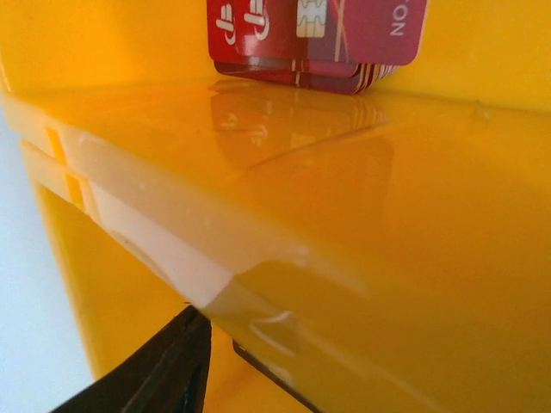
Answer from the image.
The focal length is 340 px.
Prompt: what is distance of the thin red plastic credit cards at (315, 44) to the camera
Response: 8.3 cm.

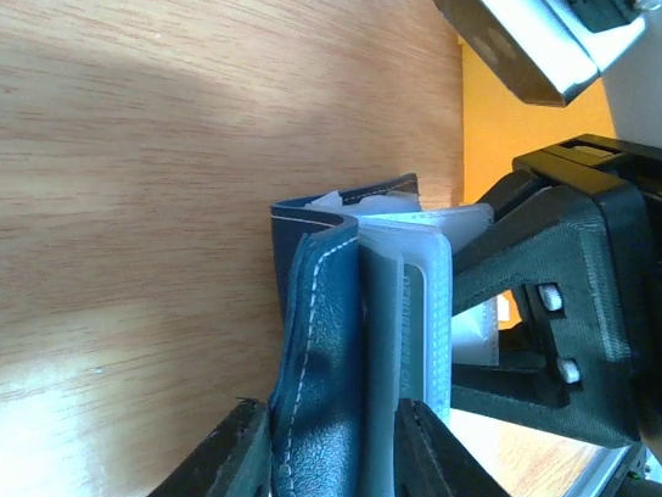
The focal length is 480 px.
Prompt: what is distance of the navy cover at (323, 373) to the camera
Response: 9.0 cm.

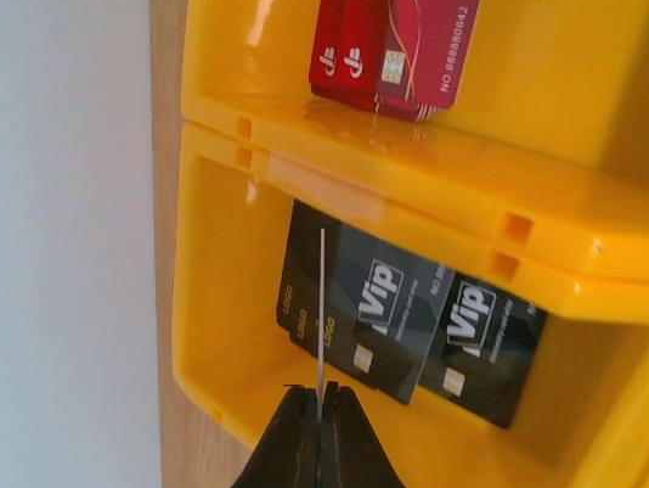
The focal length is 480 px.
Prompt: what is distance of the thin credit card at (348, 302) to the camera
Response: 21.4 cm.

